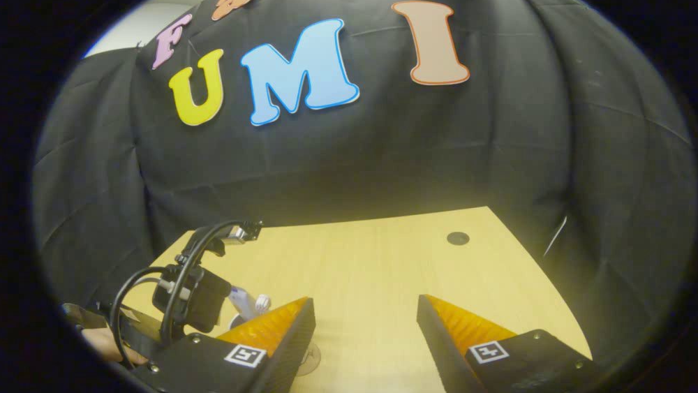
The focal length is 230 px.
Taking depth into account, the spot at pixel column 247, row 290 and the spot at pixel column 243, row 340 are 41.4 centimeters apart.
From the look of it, the spot at pixel column 354, row 246 is 53.2 centimeters from the camera.
The camera sees the spot at pixel column 521, row 276 at a depth of 31.4 centimeters.
The range from the camera to the spot at pixel column 187, row 173 is 72.2 centimeters.
Measured in 3D, the distance from the spot at pixel column 354, row 246 to the spot at pixel column 521, row 276 is 38.9 centimeters.
